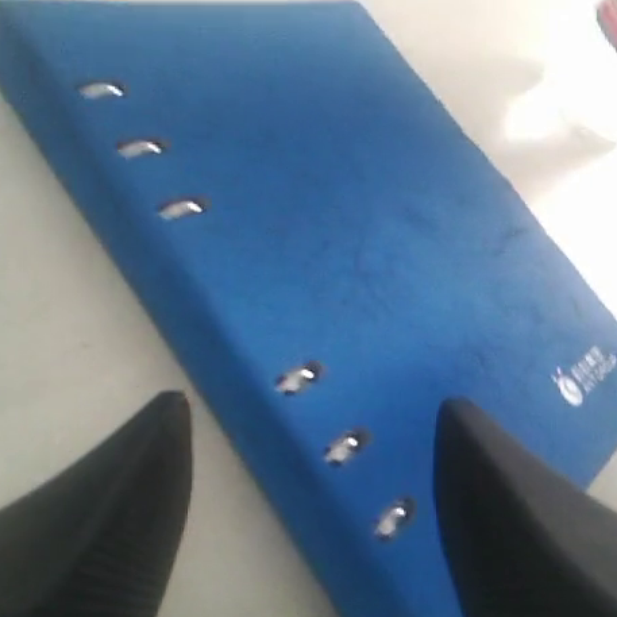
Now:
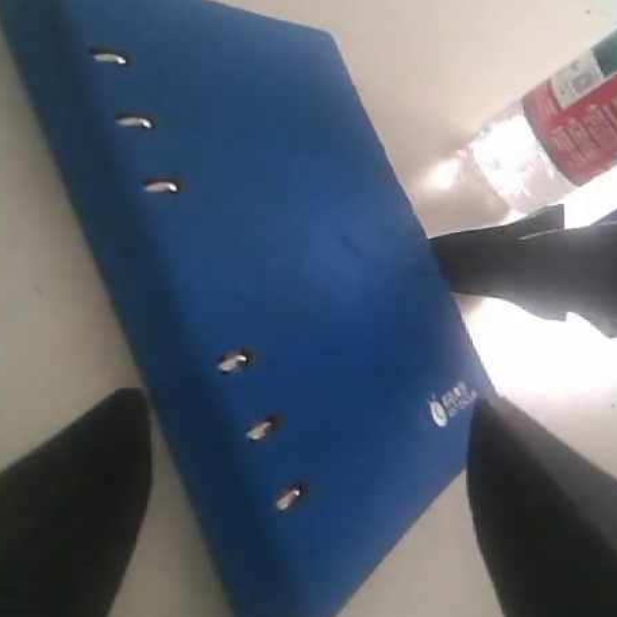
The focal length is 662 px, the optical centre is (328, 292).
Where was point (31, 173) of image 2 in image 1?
[61, 232]
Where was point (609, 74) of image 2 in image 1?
out of view
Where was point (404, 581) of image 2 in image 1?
hidden
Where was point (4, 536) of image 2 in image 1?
on the gripper
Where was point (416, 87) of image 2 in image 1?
[466, 32]
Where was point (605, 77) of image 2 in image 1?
out of view
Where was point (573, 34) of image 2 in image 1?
out of view
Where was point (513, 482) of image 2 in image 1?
on the gripper
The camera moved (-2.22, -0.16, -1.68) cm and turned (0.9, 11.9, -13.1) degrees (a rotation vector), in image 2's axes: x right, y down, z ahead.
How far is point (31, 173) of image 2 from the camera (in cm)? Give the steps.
Same point in image 1: (61, 232)
Lens distortion: small
Without the rotation = (61, 232) rotated by (-0.9, -11.9, 13.1) degrees = (-91, 154)
Shift in x = -91 − 31 = -122 px
Pixels from centre = -91 − 328 = -419 px
Depth = (focal length × move right − pixels from centre × move ahead) ÷ shift = (662 × (-2.22) − (-419) × (-1.68)) ÷ (-122) = (-1469.64 − 703.92) ÷ (-122) = -2173.56 ÷ (-122) = 17.8 cm
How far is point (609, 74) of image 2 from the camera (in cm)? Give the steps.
Same point in image 1: out of view, so can't triangulate
Estimated depth ≈ 31.0 cm
